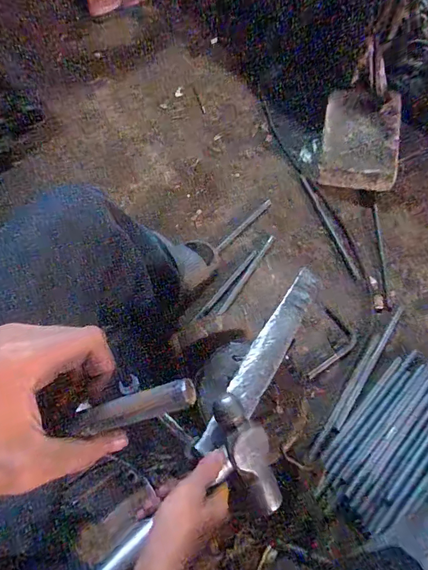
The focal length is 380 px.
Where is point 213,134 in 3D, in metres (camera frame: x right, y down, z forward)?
(-0.003, -0.471, 1.176)

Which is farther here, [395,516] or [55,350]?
[395,516]

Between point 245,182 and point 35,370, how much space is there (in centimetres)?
97.8

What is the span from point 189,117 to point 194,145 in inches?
3.94

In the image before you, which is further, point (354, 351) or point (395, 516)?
point (354, 351)

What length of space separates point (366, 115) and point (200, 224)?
0.55 meters

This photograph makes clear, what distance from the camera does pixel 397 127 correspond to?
1.00m

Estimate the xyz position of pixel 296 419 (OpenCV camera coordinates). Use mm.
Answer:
(143, 232, 651)

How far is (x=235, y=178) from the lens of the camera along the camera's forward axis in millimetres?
1100

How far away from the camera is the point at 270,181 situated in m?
1.08

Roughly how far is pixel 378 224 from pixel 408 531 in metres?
0.71

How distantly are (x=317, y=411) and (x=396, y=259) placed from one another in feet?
1.64

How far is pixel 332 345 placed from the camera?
0.88m

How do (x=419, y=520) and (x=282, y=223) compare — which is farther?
(x=282, y=223)

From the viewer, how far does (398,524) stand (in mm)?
681

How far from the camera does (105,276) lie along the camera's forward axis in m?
0.76

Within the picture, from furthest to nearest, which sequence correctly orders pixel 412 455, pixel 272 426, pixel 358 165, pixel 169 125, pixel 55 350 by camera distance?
pixel 169 125 > pixel 358 165 > pixel 412 455 > pixel 272 426 > pixel 55 350

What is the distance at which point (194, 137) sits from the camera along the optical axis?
1.18 metres

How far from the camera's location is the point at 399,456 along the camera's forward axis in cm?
76.0

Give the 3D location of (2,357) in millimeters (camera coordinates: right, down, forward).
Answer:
(-112, 38, 199)

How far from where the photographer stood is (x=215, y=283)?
92.7 centimetres

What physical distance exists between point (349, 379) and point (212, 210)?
1.875 ft

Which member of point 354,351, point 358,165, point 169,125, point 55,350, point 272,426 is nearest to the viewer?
point 55,350
